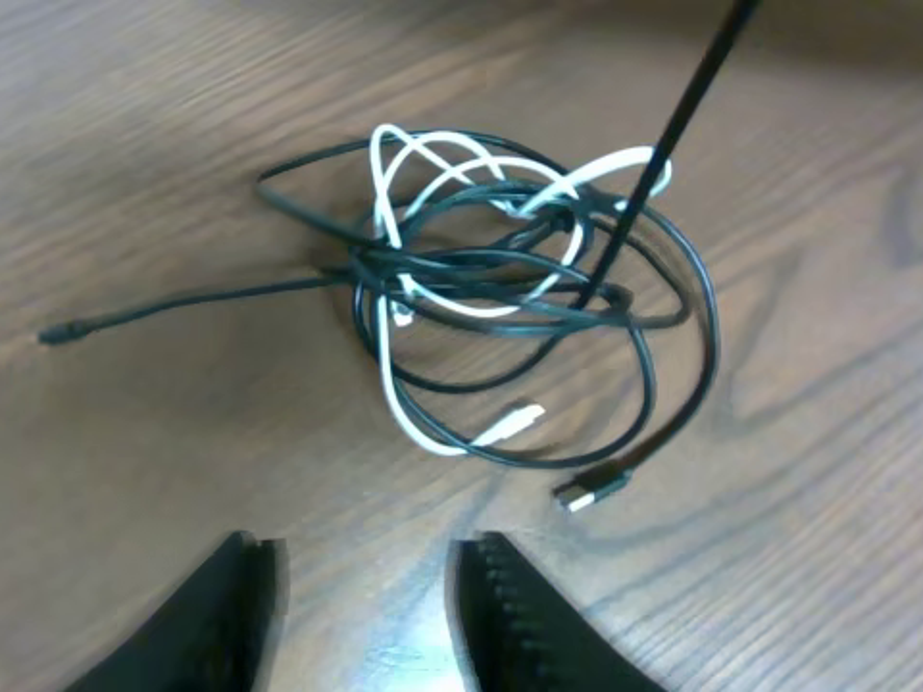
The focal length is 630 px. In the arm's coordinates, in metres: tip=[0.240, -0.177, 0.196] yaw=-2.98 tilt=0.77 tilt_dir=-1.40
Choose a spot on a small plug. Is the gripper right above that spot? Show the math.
Small plug: at (600, 481)
Going straight down, the gripper lands at: (370, 555)
Gap right in the picture ≈ 0.109 m
Gap up in the picture ≈ 0.034 m
Picture right, in the arm's axes = (cos(yaw), sin(yaw)) = (cos(-2.98), sin(-2.98)) = (-0.987, -0.161)
Picture up, in the arm's axes = (-sin(yaw), cos(yaw)) = (0.161, -0.987)
Move = gap right × picture right + gap up × picture up = 0.109 × (-0.987, -0.161) + 0.034 × (0.161, -0.987) = (-0.102, -0.051) m
Goal = tip + move = (0.240, -0.177) + (-0.102, -0.051) = (0.138, -0.228) m
Length of the move = √((-0.102)² + (-0.051)²) = 0.114 m
Lined up (within 0.02 m)? 0.114 ≥ 0.02, so no
